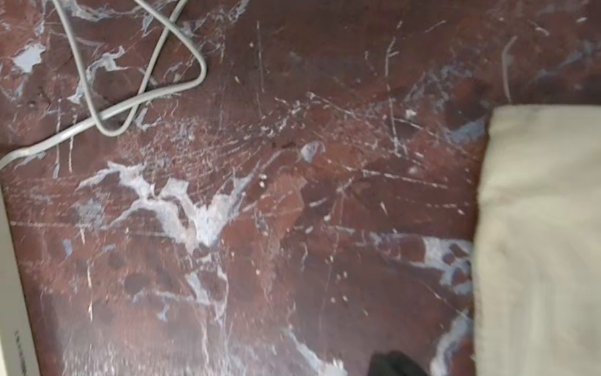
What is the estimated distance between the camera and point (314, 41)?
0.23 metres

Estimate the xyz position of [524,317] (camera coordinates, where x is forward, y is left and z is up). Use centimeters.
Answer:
(24.1, -8.9, -4.8)

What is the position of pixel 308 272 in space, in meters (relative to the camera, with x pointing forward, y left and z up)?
(0.244, -0.001, -0.038)

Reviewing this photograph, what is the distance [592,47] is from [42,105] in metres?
0.27

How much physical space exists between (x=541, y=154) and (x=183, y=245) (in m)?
0.17

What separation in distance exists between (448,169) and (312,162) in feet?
0.20

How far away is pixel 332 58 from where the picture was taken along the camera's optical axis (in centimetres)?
23.6

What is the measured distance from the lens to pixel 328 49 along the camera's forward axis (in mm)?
235

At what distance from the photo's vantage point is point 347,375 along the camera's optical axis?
25.0 cm

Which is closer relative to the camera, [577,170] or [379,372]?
[379,372]

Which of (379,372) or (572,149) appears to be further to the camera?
(572,149)

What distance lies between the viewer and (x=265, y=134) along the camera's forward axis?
0.777 ft

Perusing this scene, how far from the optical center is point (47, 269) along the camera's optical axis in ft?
0.77

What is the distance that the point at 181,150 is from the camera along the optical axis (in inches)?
9.24

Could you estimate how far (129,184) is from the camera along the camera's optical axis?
234 mm

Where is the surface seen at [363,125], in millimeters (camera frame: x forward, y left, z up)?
(239, -28, 30)

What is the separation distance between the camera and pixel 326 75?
23.6 centimetres

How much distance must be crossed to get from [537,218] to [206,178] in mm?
146

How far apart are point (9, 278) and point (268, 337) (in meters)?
0.14

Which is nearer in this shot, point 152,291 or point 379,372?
point 379,372

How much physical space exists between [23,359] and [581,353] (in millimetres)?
261
